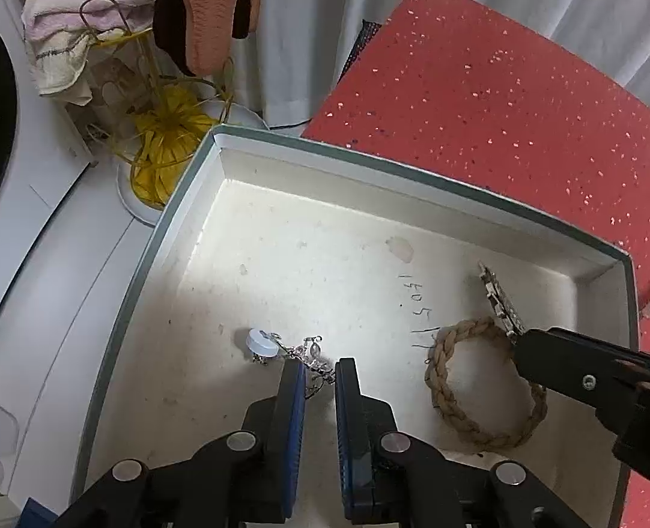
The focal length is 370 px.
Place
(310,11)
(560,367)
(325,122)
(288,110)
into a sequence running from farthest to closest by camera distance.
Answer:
(288,110)
(310,11)
(325,122)
(560,367)

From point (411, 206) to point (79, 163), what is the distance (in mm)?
906

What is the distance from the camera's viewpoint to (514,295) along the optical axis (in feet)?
0.521

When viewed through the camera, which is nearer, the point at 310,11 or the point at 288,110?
the point at 310,11

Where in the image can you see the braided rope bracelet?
(483, 387)

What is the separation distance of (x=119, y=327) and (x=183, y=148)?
77.1 cm

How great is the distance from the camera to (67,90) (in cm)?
40.1

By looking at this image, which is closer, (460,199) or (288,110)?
(460,199)

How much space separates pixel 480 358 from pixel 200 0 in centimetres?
46.0

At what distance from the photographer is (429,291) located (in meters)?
0.155

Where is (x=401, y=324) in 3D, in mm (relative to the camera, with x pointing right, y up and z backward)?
(31, -25, -148)

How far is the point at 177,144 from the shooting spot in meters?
0.779

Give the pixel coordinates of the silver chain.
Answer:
(300, 354)

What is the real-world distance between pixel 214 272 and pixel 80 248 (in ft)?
2.565

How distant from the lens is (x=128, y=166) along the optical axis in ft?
2.661

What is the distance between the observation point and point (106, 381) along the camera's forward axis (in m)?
0.102

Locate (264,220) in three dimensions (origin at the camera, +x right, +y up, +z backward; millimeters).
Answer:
(-27, 19, -162)

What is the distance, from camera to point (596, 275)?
6.23 inches

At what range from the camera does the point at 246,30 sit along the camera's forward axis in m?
0.499
